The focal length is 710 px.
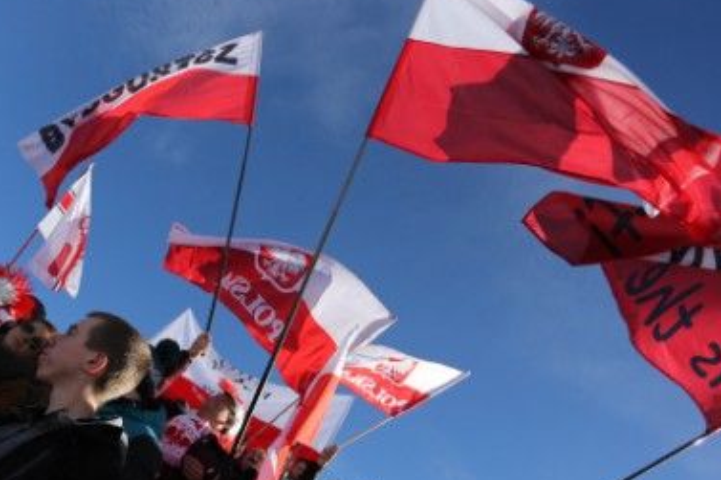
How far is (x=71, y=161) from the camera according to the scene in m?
6.18

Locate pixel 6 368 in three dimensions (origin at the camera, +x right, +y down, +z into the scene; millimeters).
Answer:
(-1944, 698, 3642)

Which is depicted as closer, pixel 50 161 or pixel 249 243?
pixel 50 161

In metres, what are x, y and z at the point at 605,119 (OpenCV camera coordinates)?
(2.00, -0.99, 6.39)

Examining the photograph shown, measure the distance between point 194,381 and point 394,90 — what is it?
6.55 metres

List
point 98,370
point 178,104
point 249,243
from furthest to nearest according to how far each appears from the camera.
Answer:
point 249,243 → point 178,104 → point 98,370

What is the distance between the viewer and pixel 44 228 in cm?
928

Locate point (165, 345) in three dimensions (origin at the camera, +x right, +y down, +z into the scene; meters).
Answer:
(-1.49, 0.80, 5.24)

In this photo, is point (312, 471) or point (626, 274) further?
point (312, 471)

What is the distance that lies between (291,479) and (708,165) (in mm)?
5003

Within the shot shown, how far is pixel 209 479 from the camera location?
4070 mm

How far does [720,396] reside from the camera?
5830mm

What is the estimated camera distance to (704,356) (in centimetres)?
592

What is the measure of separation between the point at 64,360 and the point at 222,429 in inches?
132

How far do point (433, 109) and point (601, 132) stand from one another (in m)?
1.41

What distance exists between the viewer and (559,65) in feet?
21.3

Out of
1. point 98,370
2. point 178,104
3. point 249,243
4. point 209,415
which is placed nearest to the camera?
point 98,370

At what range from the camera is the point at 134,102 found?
6601 mm

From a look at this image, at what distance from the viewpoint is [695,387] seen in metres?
5.87

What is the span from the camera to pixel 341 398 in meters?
11.7

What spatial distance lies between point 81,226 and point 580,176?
250 inches

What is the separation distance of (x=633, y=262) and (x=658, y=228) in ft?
1.08

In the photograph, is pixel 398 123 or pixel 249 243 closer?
pixel 398 123
